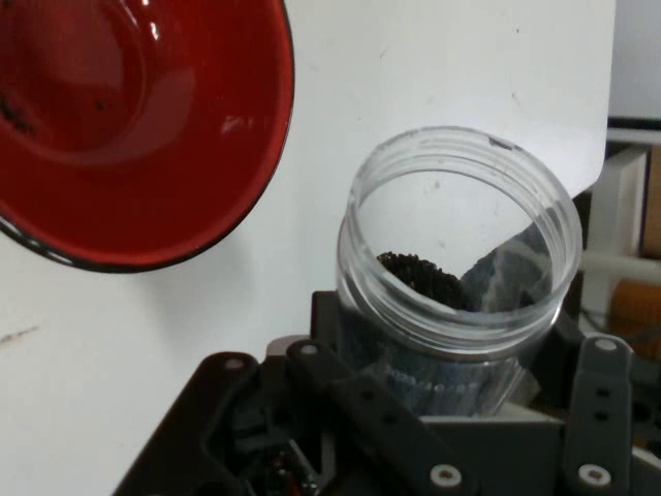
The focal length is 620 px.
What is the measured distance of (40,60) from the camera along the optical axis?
0.260m

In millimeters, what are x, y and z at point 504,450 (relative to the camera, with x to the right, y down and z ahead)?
(30, 35, 110)

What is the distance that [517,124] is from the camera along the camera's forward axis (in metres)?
0.606

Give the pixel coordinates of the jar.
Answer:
(454, 243)

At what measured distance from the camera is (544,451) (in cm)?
10.9

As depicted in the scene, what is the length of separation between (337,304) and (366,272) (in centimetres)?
2.0

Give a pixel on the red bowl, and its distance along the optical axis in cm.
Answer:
[125,124], 29.1 cm

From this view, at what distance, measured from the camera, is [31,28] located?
25.5cm

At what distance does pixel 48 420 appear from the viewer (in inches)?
11.64

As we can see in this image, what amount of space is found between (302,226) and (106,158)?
14.4 cm

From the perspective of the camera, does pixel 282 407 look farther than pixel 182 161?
No

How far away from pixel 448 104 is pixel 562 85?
0.746 ft

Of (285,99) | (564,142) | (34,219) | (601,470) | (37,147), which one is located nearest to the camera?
(601,470)

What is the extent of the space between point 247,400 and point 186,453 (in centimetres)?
2.9

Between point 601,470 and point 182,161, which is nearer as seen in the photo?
point 601,470

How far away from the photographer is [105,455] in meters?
0.322

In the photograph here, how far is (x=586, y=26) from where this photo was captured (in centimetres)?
68.7

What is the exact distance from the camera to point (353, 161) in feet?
1.403

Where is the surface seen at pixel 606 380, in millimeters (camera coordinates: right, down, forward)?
(55, 27, 127)
